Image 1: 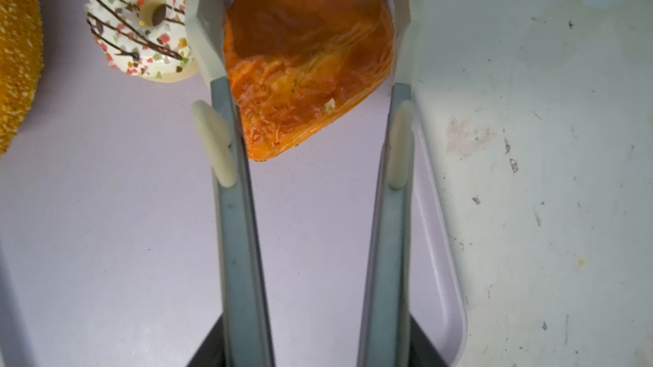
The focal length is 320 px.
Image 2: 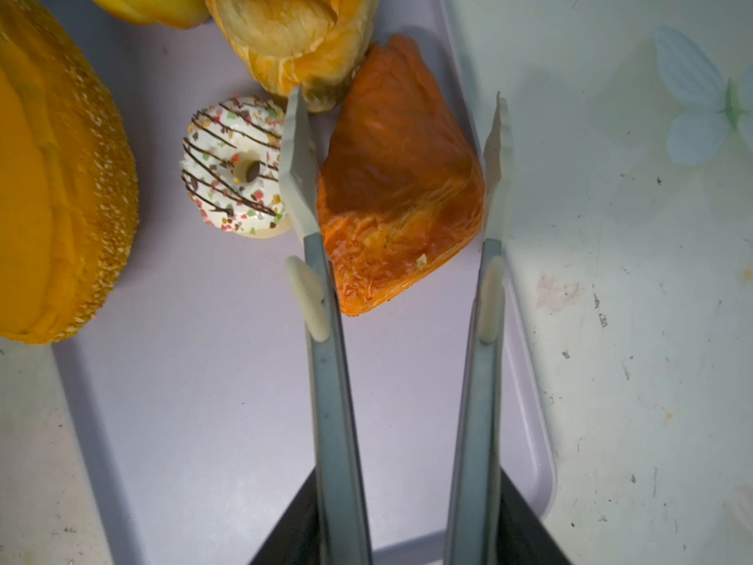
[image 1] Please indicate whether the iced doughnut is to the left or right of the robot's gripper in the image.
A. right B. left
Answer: B
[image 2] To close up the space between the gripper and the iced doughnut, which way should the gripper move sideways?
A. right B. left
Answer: B
